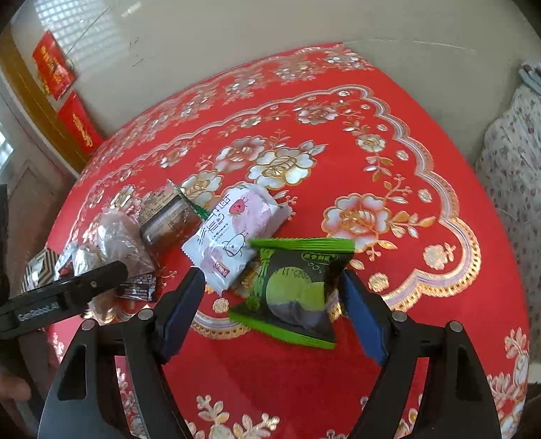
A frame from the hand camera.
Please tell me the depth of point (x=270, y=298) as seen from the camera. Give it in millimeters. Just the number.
105
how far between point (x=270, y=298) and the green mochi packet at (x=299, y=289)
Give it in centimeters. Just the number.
1.6
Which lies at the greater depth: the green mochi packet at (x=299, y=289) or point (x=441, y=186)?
point (x=441, y=186)
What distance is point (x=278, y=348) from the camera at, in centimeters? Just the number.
11.1
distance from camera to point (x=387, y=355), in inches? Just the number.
2.2
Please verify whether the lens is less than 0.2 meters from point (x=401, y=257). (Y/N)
Y
